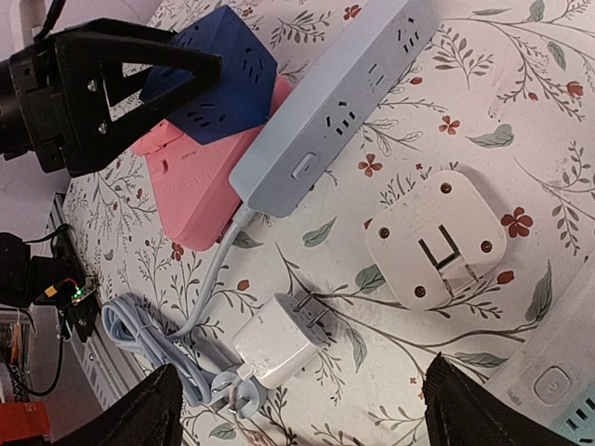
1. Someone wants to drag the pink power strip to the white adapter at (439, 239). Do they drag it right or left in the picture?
right
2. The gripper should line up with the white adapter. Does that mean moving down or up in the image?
up
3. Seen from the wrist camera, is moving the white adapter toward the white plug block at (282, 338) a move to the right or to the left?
left
